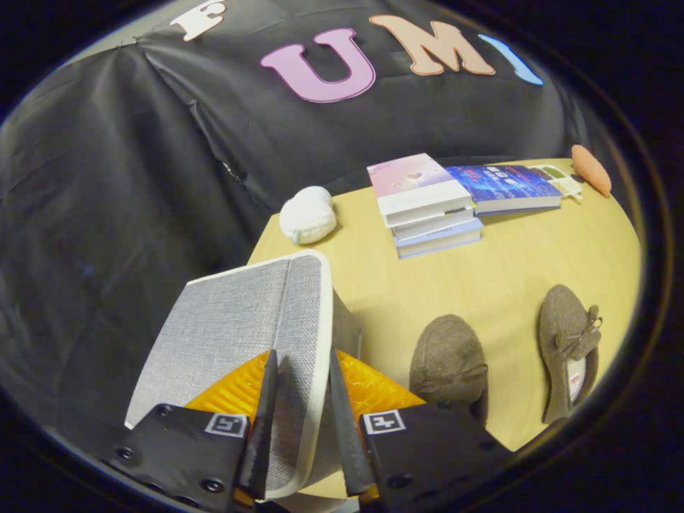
- closest to cam between the spot at pixel (249, 194) and the spot at pixel (184, 236)?
- the spot at pixel (184, 236)
- What's the length of the vector from the spot at pixel (249, 194) to the spot at pixel (271, 369)? Write numbers in words.
- eighty-eight centimetres
- Which of these two is further from the camera: the spot at pixel (469, 122), the spot at pixel (216, 297)?
- the spot at pixel (469, 122)
- Along the viewing direction, how far away is the spot at pixel (188, 354)? Write numbers in words.
- sixteen centimetres
